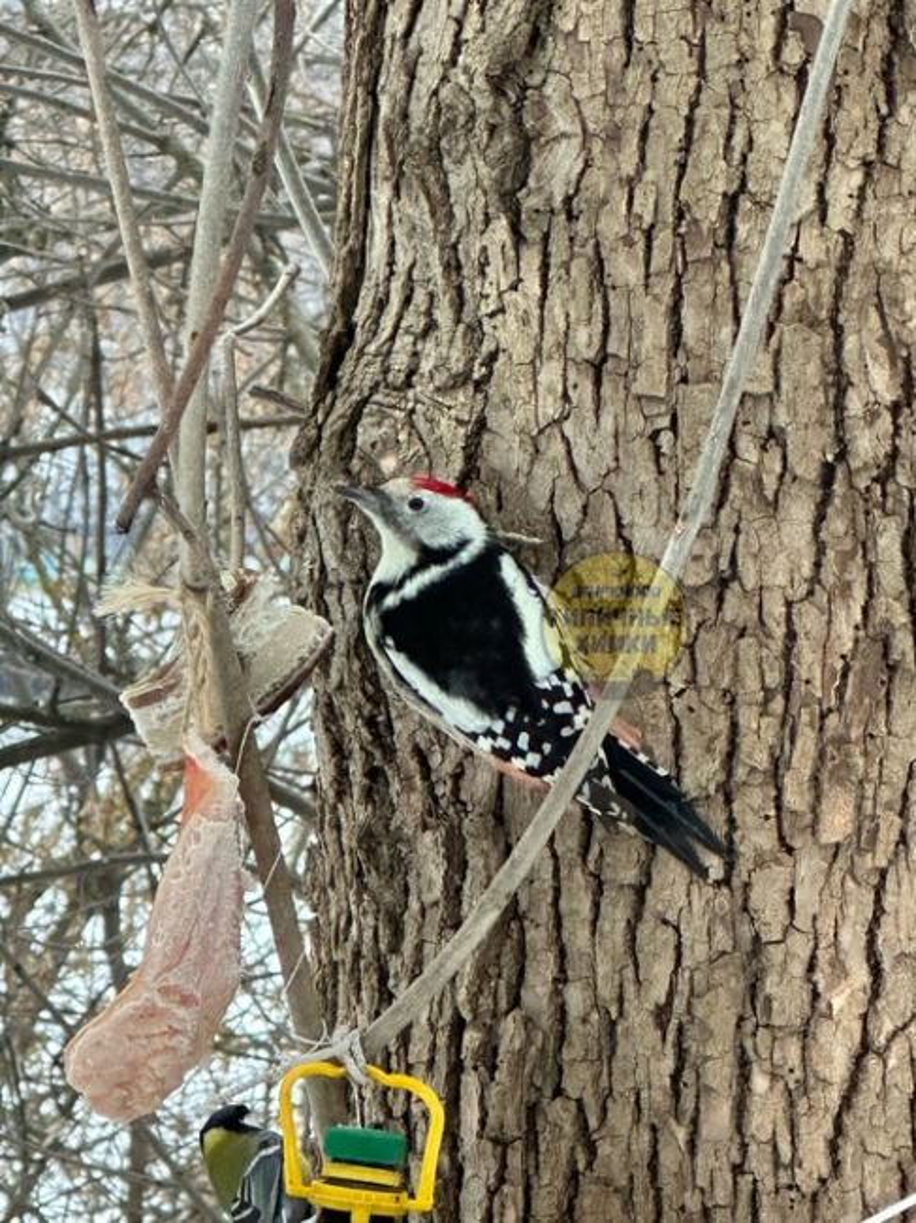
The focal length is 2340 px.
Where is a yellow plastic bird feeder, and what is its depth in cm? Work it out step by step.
Position in the image: (362, 1154)
Endpoints: (281, 1118), (435, 1186)
Size in pixels = √((435 − 281)² + (1186 − 1118)²) = 168 px
Real size ≈ 6.2 cm
Distance = focal length × real size / size in pixels = 2340 × 6.2 / 168 = 86.4 cm
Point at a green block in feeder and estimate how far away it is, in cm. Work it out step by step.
Position in the image: (365, 1146)
Endpoints: (324, 1141), (405, 1152)
Size in pixels = √((405 − 324)² + (1152 − 1141)²) = 82 px
Real size ≈ 3.0 cm
Distance = focal length × real size / size in pixels = 2340 × 3.0 / 82 = 85.6 cm
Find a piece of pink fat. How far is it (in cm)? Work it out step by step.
Position in the image: (173, 960)
Endpoints: (121, 1118), (234, 776)
Size in pixels = √((234 − 121)² + (1118 − 776)²) = 360 px
Real size ≈ 13.9 cm
Distance = focal length × real size / size in pixels = 2340 × 13.9 / 360 = 90.3 cm
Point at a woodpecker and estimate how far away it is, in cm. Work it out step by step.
Position in the image: (499, 661)
Endpoints: (348, 488), (702, 875)
Size in pixels = √((702 − 348)² + (875 − 488)²) = 524 px
Real size ≈ 22.1 cm
Distance = focal length × real size / size in pixels = 2340 × 22.1 / 524 = 98.7 cm
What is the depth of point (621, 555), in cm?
99.7
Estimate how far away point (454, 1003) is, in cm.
101.9
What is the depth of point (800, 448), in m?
0.982
